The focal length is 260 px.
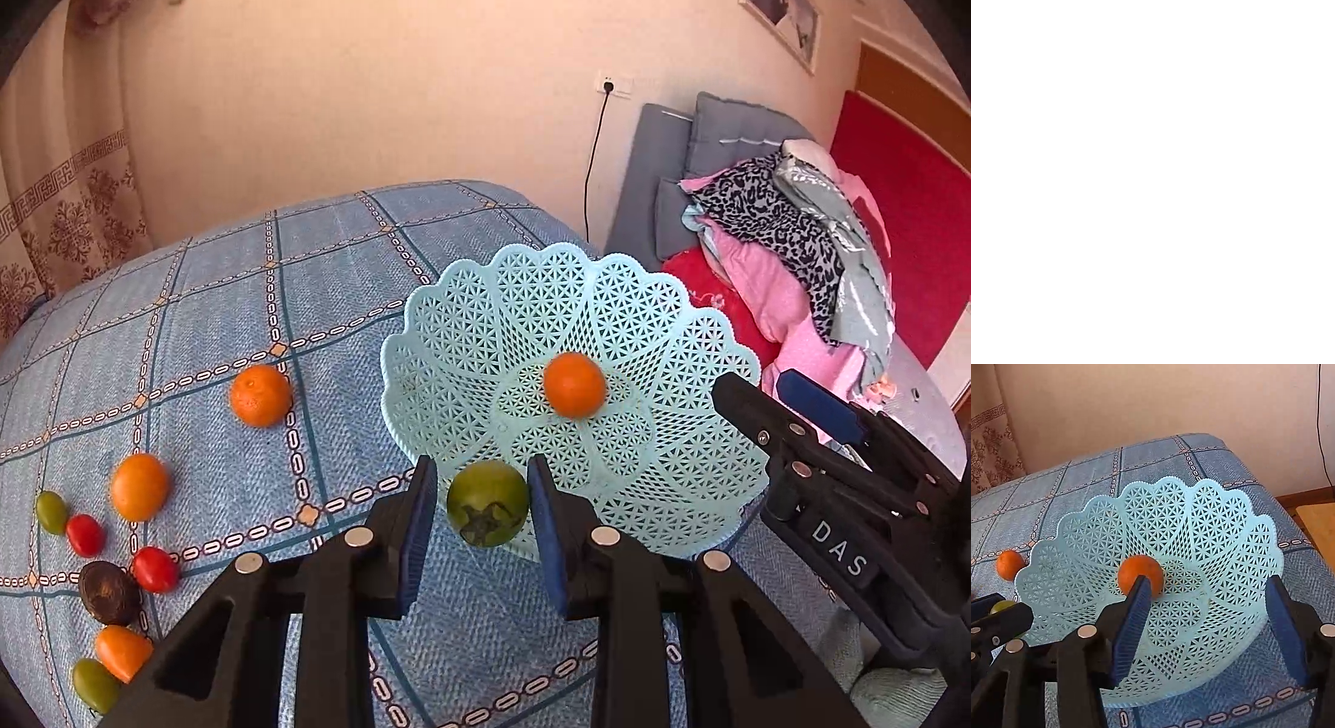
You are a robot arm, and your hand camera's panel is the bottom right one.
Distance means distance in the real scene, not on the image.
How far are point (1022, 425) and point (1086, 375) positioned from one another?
390 millimetres

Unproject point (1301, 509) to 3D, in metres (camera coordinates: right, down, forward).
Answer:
(0.597, -0.140, 0.919)

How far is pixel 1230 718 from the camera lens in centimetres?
13.4

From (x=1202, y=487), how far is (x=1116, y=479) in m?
0.201

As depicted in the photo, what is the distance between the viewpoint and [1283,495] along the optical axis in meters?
1.318

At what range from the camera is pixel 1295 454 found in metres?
1.150

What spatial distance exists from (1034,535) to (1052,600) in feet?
0.539

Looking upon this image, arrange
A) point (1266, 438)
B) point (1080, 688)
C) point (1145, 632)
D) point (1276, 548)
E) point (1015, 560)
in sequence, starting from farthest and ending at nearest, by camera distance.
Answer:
point (1266, 438)
point (1015, 560)
point (1145, 632)
point (1276, 548)
point (1080, 688)

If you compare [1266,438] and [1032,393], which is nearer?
[1032,393]

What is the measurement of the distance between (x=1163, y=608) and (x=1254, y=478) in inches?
9.11

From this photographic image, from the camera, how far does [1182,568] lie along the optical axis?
238 mm

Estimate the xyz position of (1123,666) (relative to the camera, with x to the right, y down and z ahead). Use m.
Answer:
(-0.012, 0.042, 0.082)

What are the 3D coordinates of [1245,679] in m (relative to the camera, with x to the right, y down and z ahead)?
(0.057, 0.093, 0.152)

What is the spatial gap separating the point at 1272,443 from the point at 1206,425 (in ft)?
1.187

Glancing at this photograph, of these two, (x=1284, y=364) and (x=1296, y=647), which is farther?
(x=1284, y=364)

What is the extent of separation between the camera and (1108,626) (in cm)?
8.9

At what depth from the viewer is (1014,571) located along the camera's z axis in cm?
28.4

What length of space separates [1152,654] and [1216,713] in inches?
2.51

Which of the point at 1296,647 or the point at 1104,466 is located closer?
the point at 1296,647

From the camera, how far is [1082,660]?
7.1 cm

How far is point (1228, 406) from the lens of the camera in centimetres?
100.5

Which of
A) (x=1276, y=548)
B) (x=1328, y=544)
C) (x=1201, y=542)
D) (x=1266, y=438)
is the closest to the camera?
(x=1276, y=548)

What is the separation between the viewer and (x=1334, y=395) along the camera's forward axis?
2.996 feet
